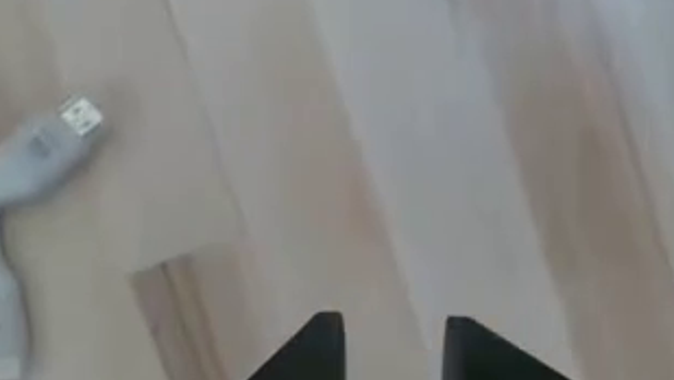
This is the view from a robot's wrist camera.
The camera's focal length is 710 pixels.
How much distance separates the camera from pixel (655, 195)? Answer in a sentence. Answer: Pixel (655, 195) has a depth from the camera of 218mm.
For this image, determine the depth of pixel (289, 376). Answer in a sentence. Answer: Pixel (289, 376) appears at a camera distance of 81mm.
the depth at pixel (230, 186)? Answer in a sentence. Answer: The distance between the lens and pixel (230, 186) is 232mm.
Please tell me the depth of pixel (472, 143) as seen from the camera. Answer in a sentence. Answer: The estimated depth of pixel (472, 143) from the camera is 223mm.
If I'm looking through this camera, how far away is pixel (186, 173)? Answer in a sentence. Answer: Looking through the camera, pixel (186, 173) is about 233mm away.
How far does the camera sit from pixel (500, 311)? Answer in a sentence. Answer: The camera depth at pixel (500, 311) is 226mm.
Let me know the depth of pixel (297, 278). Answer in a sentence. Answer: The estimated depth of pixel (297, 278) from the camera is 232mm.
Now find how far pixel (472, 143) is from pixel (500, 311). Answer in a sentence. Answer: The Euclidean distance from pixel (500, 311) to pixel (472, 143) measures 54mm.
